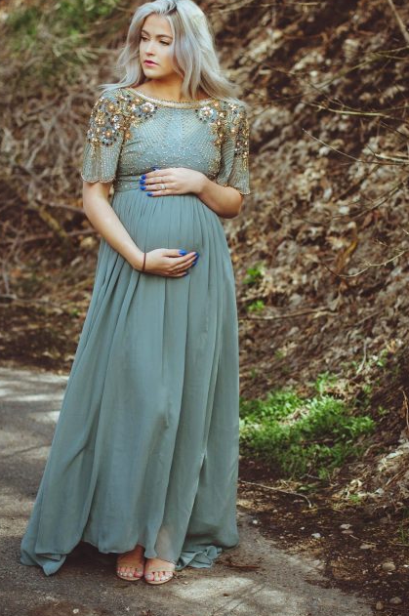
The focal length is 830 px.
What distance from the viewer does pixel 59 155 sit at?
9.20m

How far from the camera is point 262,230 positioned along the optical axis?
7.24m

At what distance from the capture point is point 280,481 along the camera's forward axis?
4322 mm

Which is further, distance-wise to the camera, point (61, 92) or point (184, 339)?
point (61, 92)

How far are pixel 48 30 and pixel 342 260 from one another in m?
5.93

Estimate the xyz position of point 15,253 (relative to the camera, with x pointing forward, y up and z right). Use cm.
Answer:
(892, 59, -205)

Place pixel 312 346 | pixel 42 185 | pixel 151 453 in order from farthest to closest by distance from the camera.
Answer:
pixel 42 185 → pixel 312 346 → pixel 151 453

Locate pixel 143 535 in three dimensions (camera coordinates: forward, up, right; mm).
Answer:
(3058, -839, -227)

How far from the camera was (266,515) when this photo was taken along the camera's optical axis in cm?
391

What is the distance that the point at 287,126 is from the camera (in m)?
7.83

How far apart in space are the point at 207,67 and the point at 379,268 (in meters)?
2.90

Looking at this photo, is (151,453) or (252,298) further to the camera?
(252,298)

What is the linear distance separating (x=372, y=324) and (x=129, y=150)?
2.65 metres

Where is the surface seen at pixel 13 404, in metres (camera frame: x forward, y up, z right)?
(5.52, -0.64, -1.28)

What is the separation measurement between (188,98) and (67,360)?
3.86 meters

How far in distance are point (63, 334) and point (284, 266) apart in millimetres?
2037

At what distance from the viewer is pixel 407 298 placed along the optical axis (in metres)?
5.25

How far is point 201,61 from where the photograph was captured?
311 centimetres

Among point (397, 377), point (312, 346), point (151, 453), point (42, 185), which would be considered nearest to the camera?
point (151, 453)

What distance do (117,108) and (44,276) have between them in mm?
5611

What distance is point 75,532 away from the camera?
308 cm

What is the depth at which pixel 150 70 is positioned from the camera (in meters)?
3.10
